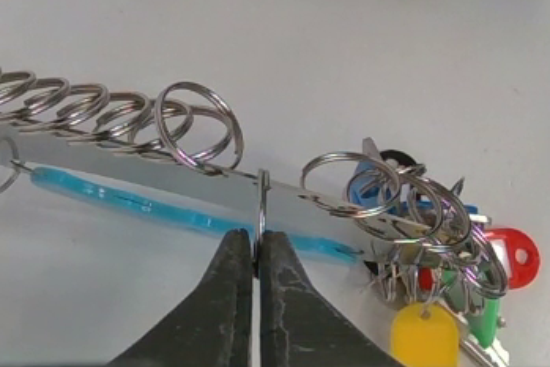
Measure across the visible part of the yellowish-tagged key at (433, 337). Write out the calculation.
Actual span: about 2.3 cm
Opposite edges: (391, 337), (459, 337)
Span in the image = 459 - 391 = 68 px
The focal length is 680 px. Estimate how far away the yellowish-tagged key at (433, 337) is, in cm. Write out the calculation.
Distance from the camera = focal length * actual span / span in the image = 680 * 2.3 / 68 = 23.0 cm
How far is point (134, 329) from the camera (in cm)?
25.5
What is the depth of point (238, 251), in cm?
12.9
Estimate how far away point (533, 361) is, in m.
0.241
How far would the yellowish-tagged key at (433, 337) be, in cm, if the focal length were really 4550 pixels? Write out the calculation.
Distance from the camera = focal length * actual span / span in the image = 4550 * 2.3 / 68 = 153.9 cm
